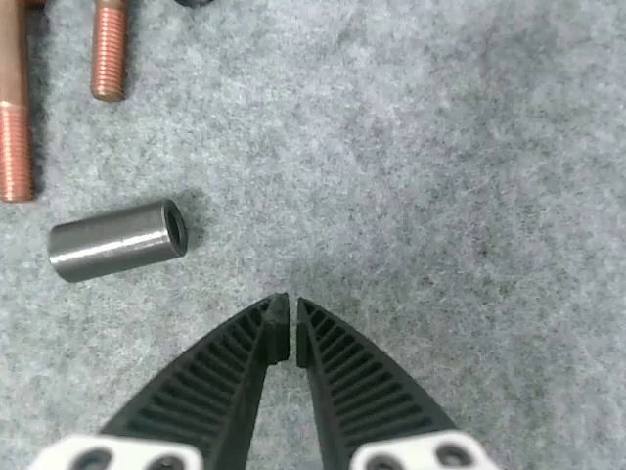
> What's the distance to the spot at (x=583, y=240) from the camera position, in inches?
around 5.5 inches
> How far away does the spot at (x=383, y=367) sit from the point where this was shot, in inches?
around 3.9 inches
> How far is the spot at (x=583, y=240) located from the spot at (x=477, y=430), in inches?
around 2.7 inches
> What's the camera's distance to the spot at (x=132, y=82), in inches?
around 5.7 inches
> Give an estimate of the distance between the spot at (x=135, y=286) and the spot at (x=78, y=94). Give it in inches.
around 2.6 inches
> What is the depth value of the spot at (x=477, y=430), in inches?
around 5.3 inches
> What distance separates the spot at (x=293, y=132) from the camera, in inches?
around 5.6 inches
